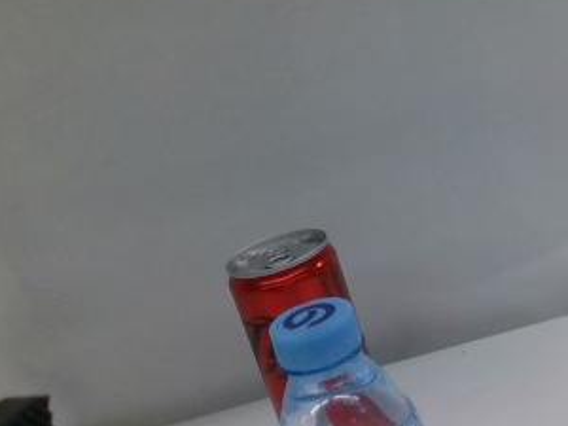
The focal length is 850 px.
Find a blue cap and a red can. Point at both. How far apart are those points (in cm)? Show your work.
Blue cap: pixel (317, 328), depth ≈ 29.5 cm
Red can: pixel (283, 271), depth ≈ 41.5 cm
Offset across the image ≈ 2.8 cm
Depth offset = 41.5 - 29.5 = 12.0 cm
Straight-line distance = sqrt(offset across the image^2 + depth offset^2) = sqrt(2.8^2 + 12.0^2) = 12.3 cm
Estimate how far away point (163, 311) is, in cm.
61.9
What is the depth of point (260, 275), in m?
0.416
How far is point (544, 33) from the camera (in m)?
0.583
